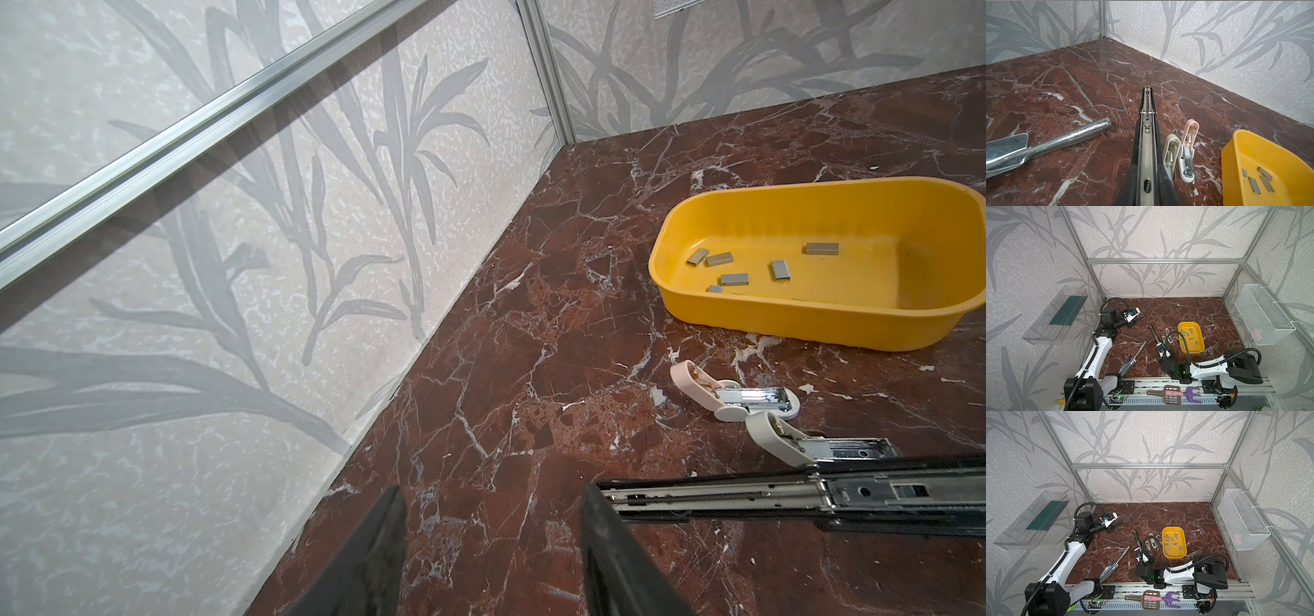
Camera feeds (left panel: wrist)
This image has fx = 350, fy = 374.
the spot at (621,340) vs the yellow tray at (799,318) nearer camera: yellow tray at (799,318)
point-to-point distance the yellow tray at (799,318)–the spot at (621,340) (centimeters): 16.9
more distant: the spot at (256,368) or the spot at (350,233): spot at (350,233)
direct distance the spot at (256,368)–the spot at (350,233) (centimeters): 21.2
sensor-to-spot at (195,317) distance (centimeters): 39.4
the spot at (613,192) distance from viewpoint (centimeters): 63.6
farther from lens, the spot at (203,170) or the spot at (81,147): spot at (203,170)
